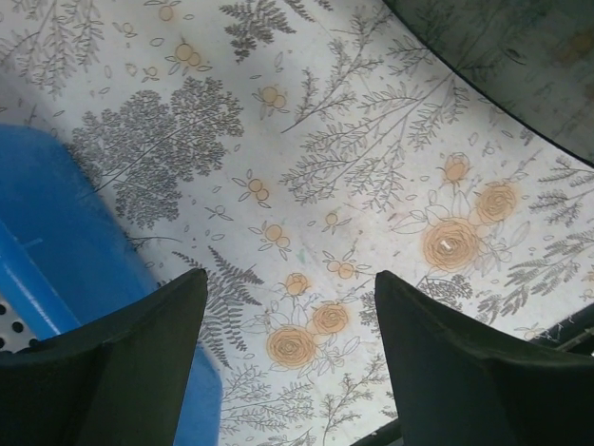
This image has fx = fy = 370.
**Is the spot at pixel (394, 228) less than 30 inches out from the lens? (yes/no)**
Yes.

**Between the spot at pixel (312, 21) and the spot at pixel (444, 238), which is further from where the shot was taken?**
spot at pixel (444, 238)

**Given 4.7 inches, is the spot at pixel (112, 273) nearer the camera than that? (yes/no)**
No.

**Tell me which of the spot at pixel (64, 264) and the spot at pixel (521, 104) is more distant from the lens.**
spot at pixel (521, 104)

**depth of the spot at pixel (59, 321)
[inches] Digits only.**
5.9

